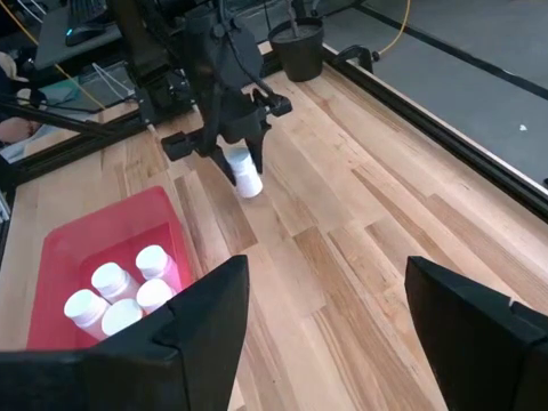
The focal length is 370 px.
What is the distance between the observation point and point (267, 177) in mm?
622

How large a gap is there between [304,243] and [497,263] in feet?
0.777

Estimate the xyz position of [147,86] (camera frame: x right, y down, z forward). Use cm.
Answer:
(-26.5, -25.2, 79.5)

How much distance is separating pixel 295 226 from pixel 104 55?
998 millimetres

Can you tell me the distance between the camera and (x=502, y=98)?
73.42 inches

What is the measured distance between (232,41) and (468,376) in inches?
14.91

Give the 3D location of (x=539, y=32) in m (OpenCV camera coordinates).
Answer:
(1.666, -1.087, 2.197)

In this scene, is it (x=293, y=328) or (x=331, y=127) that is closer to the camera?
(x=293, y=328)

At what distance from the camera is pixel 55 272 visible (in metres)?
0.532

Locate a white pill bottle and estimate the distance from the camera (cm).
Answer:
[247, 176], 54.2 cm

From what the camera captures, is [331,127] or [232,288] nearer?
[232,288]

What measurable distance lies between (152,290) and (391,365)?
272 mm

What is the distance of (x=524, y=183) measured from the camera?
1.496 ft

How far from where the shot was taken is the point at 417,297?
94 millimetres

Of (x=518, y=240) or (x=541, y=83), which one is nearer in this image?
(x=518, y=240)

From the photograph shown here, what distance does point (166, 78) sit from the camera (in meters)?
0.802

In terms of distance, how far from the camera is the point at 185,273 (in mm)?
494

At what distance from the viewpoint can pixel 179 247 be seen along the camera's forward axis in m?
0.518
